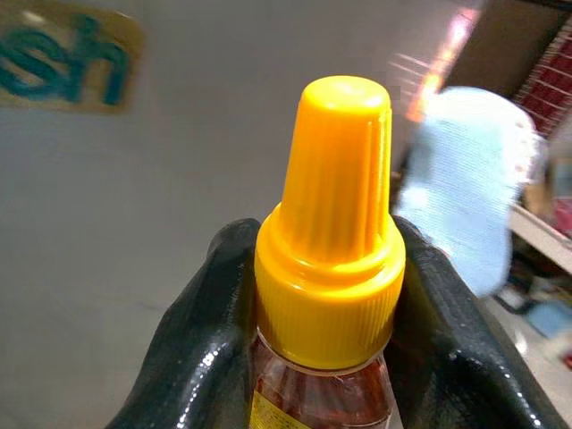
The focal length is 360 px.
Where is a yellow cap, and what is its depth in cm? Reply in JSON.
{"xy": [331, 263], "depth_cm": 6.1}
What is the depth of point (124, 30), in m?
0.147
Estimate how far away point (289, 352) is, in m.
0.069
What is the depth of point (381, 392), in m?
0.079
